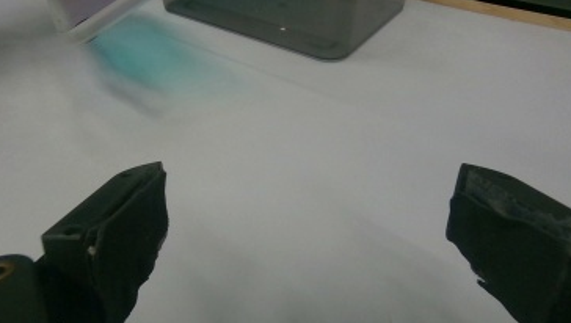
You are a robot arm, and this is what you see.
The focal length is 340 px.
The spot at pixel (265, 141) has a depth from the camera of 8.7 in.
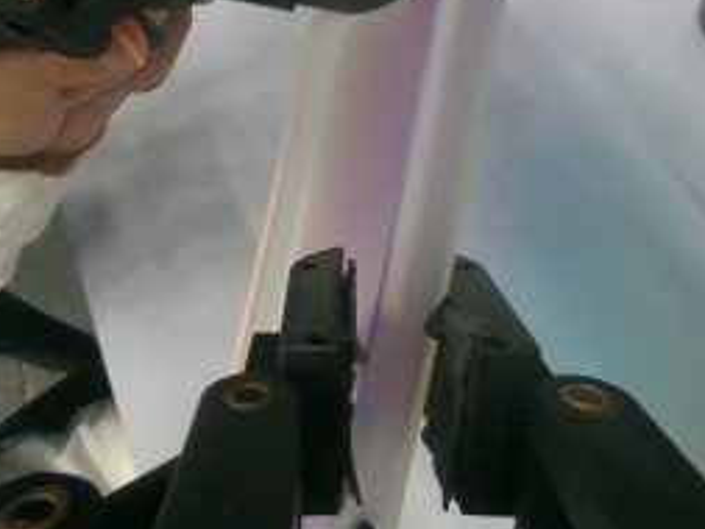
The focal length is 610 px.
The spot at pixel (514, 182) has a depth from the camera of 10.0 in.
